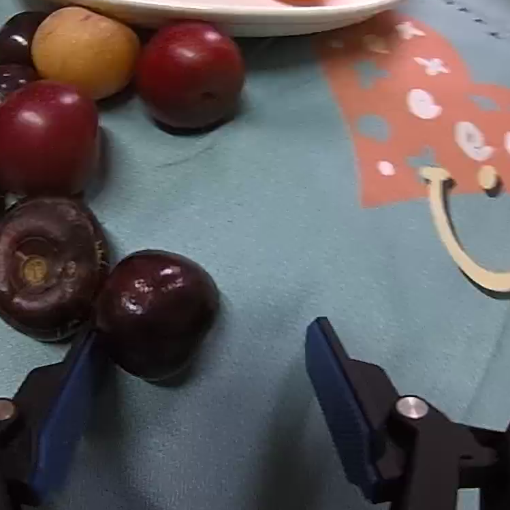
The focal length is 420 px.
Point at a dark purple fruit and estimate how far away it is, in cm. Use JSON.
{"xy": [157, 306], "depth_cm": 10.2}
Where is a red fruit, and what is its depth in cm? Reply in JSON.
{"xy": [43, 133], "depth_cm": 11.4}
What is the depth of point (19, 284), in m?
0.109
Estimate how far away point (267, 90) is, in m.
0.168
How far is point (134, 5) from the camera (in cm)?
13.6
